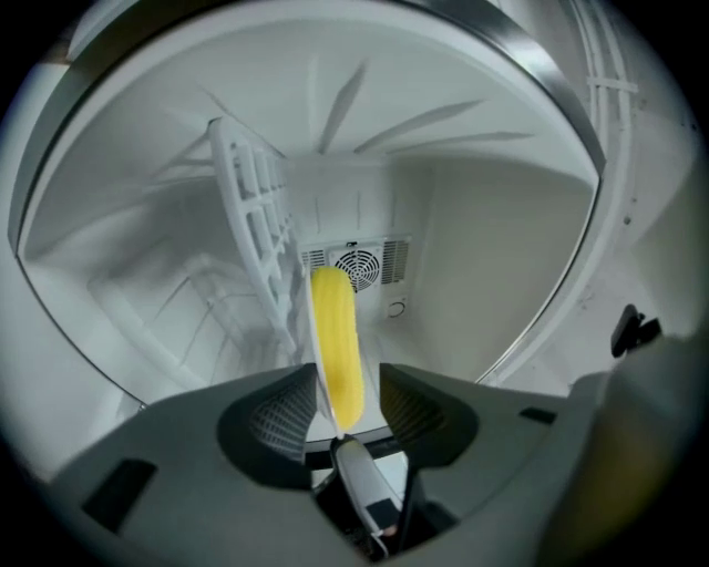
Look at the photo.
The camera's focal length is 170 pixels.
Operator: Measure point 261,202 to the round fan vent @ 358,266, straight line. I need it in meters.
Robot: Around 0.201m
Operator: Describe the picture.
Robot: A gripper's view into a white, fridge-like compartment shows a long yellow object between its jaws, a tilted white rack and a fan vent at the back.
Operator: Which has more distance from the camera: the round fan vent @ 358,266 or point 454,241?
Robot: The round fan vent @ 358,266
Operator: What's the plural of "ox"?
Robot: Oxen
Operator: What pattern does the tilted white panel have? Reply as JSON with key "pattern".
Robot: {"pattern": "grid of openings"}
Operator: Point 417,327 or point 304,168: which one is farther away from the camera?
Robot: Point 417,327
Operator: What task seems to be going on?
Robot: The gripper seems to be moving a yellow object into or out of a fridge-like compartment.
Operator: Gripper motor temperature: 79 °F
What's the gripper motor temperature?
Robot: 79 °F
